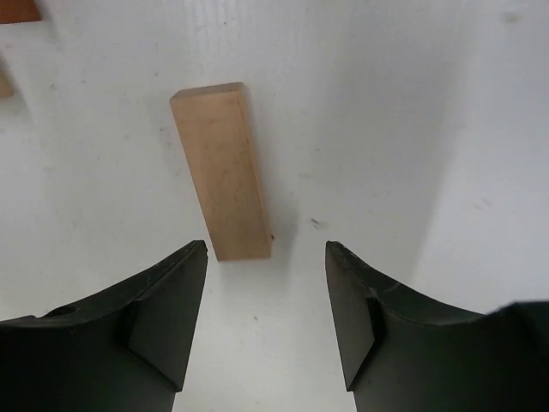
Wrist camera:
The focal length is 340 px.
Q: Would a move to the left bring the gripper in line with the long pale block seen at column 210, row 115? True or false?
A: true
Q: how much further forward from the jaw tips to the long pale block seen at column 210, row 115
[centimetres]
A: 3.8 centimetres
